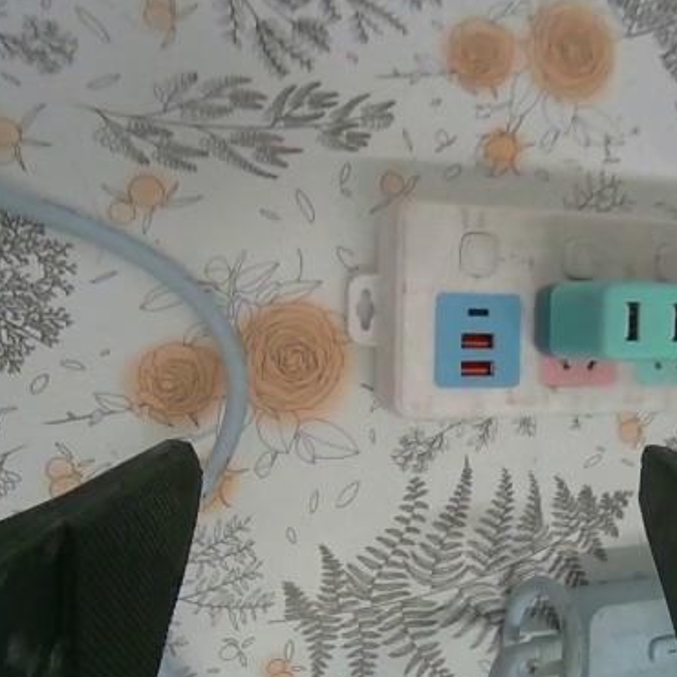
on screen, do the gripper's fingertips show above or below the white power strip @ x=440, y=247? Below.
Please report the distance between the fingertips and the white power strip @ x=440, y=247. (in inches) 4.8 in.
